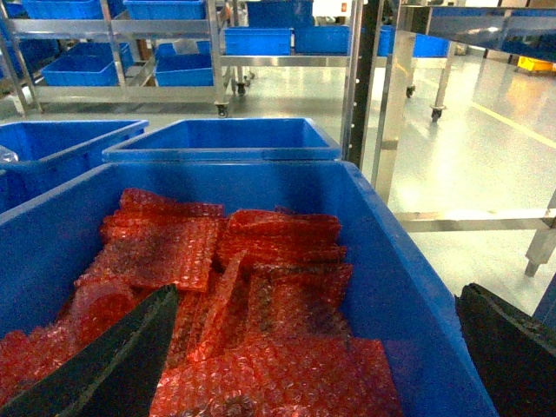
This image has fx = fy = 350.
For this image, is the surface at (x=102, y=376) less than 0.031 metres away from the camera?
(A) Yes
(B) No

(B) No

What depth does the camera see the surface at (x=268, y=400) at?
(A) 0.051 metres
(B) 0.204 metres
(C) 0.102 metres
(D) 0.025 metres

(B) 0.204 metres

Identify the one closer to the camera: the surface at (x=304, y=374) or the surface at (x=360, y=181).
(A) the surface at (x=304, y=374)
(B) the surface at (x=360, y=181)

(A) the surface at (x=304, y=374)

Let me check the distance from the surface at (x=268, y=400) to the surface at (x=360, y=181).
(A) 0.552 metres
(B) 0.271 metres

(B) 0.271 metres

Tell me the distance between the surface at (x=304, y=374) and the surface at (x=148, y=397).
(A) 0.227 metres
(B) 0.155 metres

(B) 0.155 metres

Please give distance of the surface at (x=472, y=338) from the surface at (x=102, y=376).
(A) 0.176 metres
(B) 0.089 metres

(B) 0.089 metres

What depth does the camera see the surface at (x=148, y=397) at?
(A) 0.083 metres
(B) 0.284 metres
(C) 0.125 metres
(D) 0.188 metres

(A) 0.083 metres

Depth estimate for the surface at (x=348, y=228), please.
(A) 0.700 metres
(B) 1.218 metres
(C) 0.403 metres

(C) 0.403 metres

